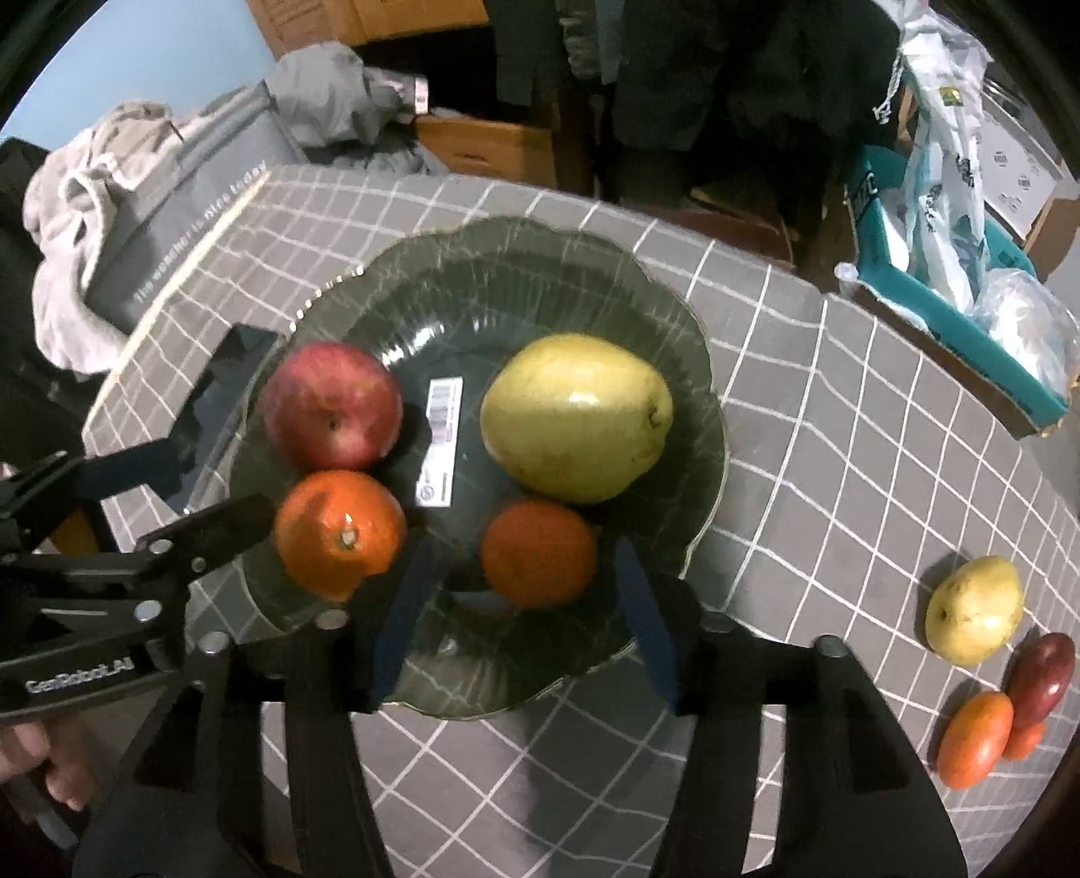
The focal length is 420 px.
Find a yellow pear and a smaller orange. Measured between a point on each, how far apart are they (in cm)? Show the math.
Yellow pear: pixel (578, 419), depth: about 14.6 cm
Smaller orange: pixel (538, 552), depth: about 15.2 cm
Offset across the image: about 5.1 cm
Depth offset = 15.2 - 14.6 = 0.6 cm
Distance = sqrt(offset across the image^2 + depth offset^2) = sqrt(5.1^2 + 0.6^2) = 5.1 cm
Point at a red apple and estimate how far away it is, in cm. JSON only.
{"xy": [331, 406], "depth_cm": 17.4}
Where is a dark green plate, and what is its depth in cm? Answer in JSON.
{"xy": [541, 237], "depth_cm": 20.5}
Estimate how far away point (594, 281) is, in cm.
19.9
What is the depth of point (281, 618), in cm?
15.1
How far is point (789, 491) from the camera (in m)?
0.159
